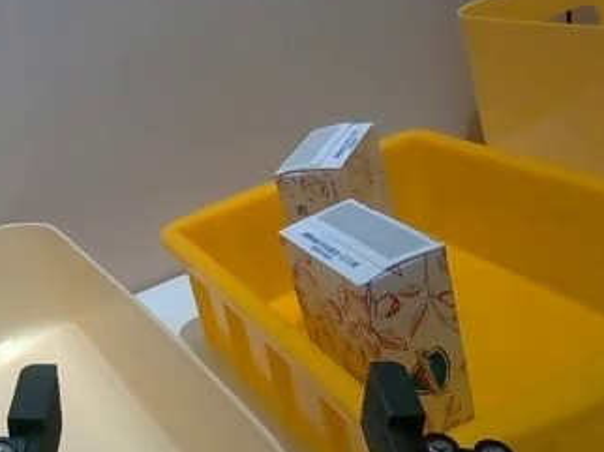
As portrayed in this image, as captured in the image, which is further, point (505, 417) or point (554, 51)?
point (554, 51)

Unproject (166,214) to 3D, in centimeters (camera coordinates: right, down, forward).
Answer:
(-9.4, -0.8, 50.3)

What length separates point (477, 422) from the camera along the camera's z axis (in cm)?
22.8

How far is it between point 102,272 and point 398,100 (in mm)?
298

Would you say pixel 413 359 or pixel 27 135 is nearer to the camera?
pixel 413 359

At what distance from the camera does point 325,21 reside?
1.705 feet

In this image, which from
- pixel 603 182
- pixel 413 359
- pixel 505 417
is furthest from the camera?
pixel 603 182

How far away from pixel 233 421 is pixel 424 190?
262 millimetres

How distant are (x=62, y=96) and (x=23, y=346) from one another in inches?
6.29

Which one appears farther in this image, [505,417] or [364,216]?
[364,216]

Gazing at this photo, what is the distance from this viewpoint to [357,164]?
37.2 cm

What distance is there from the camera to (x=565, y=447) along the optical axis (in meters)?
0.246

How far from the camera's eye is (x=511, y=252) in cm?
42.4

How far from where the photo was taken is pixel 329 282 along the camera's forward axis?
0.275m

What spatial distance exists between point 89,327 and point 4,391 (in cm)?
6.2

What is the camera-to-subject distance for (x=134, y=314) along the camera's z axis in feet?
1.068

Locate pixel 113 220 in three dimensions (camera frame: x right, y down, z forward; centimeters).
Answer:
(-12.7, -0.4, 48.4)

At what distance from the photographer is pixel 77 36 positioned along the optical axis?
437 millimetres

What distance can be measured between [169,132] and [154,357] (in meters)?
0.207

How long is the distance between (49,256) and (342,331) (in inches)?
9.04

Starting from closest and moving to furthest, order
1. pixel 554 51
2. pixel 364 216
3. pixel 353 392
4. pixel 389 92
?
pixel 353 392 → pixel 364 216 → pixel 554 51 → pixel 389 92

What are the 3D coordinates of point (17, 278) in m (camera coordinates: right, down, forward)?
(-0.180, 0.033, 0.448)

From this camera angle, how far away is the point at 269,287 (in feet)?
1.458
